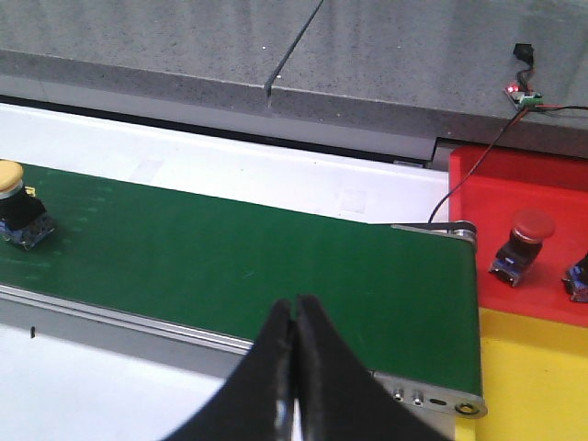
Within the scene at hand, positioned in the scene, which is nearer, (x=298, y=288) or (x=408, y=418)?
(x=408, y=418)

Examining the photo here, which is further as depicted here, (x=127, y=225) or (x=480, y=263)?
(x=480, y=263)

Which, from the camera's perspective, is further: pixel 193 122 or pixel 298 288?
pixel 193 122

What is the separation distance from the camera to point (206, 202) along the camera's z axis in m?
0.45

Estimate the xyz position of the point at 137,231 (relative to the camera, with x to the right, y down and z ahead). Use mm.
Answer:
(-144, 20, 424)

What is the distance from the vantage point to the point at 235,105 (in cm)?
60.5

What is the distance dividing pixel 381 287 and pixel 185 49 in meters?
0.46

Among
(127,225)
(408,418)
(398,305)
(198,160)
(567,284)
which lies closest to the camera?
(408,418)

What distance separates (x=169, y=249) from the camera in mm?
409

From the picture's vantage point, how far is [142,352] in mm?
408

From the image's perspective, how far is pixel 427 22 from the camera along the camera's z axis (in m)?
0.73

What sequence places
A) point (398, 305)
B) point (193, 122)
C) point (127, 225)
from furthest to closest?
point (193, 122) → point (127, 225) → point (398, 305)

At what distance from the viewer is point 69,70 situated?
63.4 cm

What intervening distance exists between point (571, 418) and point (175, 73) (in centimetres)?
56.3

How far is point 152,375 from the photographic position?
0.40 m

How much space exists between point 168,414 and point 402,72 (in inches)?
19.24

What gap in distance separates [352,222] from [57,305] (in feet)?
0.87

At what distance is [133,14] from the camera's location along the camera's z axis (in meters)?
0.73

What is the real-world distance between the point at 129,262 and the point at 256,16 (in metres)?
0.49

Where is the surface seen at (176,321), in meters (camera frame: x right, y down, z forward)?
(-0.090, 0.087, 0.356)

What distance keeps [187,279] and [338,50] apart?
423mm

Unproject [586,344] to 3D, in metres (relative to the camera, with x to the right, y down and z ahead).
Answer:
(0.262, 0.119, 0.404)

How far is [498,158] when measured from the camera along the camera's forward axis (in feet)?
1.87
